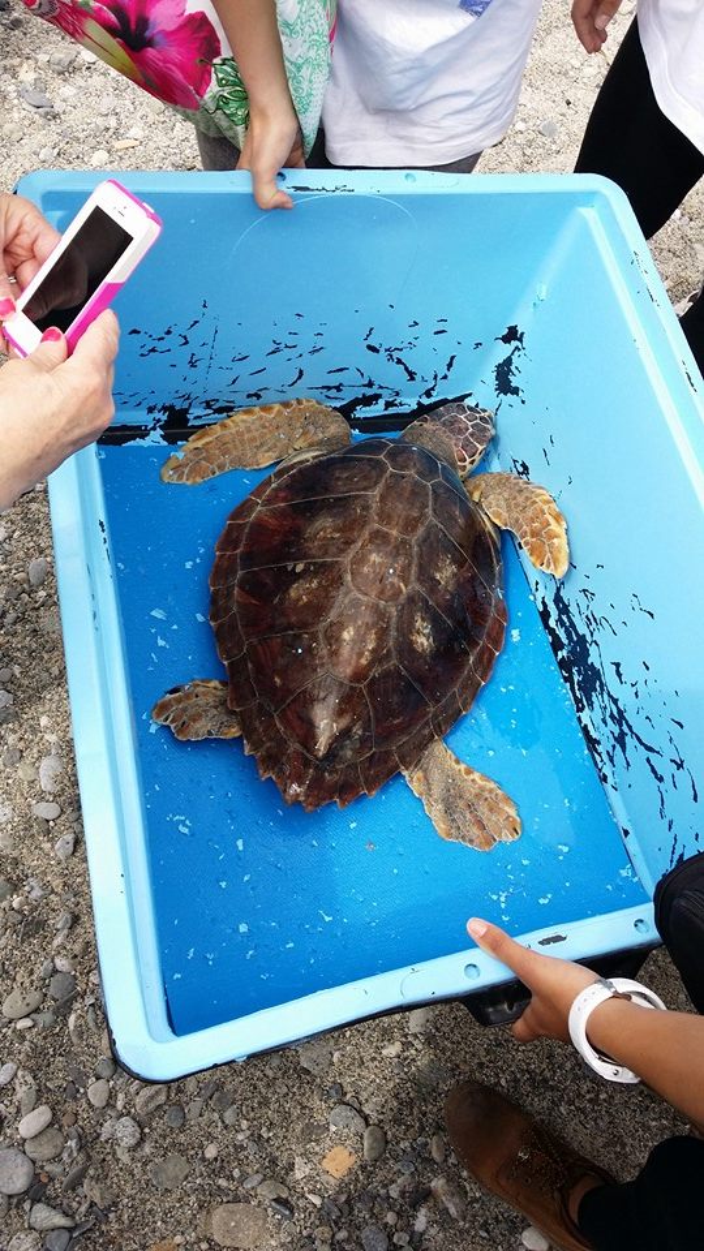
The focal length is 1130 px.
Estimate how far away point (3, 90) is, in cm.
147.5
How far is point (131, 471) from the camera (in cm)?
115.7
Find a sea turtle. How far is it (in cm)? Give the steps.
Location: (360, 603)
Opposite edges: (337, 412), (368, 791)
Span in the image = sqrt((368 - 337)**2 + (791 - 412)**2) = 380 px
Physical span ~ 35.0 cm
Depth = focal length * physical span / span in the image = 1130 * 35.0 / 380 = 104.1 cm
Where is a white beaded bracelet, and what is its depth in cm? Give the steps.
Location: (588, 1007)
Opposite edges: (595, 1071), (618, 977)
Span in the image = sqrt((618 - 595)**2 + (1071 - 977)**2) = 97 px
Physical span ~ 6.4 cm
Depth = focal length * physical span / span in the image = 1130 * 6.4 / 97 = 74.6 cm
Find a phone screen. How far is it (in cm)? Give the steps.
Location: (77, 273)
Opposite edges: (37, 327), (115, 222)
Span in the image = sqrt((115 - 37)**2 + (327 - 222)**2) = 131 px
Physical span ~ 8.6 cm
Depth = focal length * physical span / span in the image = 1130 * 8.6 / 131 = 74.2 cm
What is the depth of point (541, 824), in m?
1.08
